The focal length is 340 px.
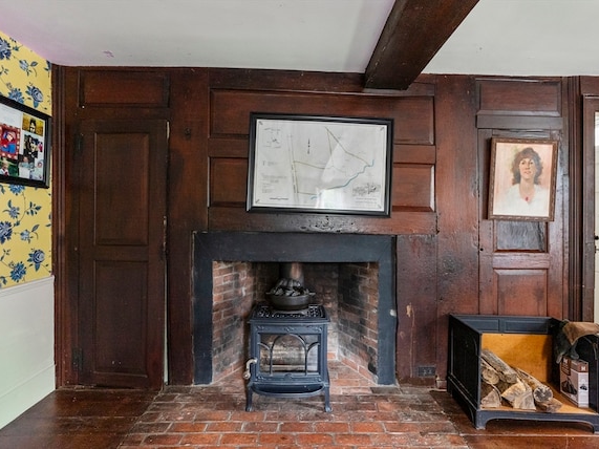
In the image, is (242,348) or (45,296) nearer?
(45,296)

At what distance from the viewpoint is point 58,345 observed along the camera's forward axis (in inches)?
94.3

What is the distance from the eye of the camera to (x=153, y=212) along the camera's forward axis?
2.36 metres

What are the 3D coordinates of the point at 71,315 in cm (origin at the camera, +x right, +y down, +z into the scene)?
(-157, 63, 242)

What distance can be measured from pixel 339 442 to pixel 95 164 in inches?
90.9

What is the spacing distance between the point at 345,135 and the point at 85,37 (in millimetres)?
1660

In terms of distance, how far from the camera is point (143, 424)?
1970 mm

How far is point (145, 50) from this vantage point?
7.12 feet

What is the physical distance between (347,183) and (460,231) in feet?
2.82

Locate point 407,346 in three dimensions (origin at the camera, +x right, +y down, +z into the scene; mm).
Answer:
(754, 851, 2375)

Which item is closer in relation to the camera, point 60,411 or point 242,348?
point 60,411

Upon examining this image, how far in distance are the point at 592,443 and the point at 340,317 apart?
5.47 feet

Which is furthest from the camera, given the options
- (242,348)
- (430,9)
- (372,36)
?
(242,348)

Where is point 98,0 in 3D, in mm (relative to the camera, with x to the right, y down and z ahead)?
(-971, -1082, 1689)

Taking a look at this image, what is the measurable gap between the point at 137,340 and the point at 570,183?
3.18 meters

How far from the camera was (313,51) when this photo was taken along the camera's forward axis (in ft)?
6.96

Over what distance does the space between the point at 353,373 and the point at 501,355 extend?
1041 mm

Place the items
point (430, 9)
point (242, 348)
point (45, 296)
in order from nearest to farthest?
point (430, 9), point (45, 296), point (242, 348)

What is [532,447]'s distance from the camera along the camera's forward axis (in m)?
1.77

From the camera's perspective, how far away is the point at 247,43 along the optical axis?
205cm

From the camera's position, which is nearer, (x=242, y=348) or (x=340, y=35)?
(x=340, y=35)

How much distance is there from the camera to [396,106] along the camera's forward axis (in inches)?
93.7

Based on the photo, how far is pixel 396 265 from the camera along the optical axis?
2.39 m
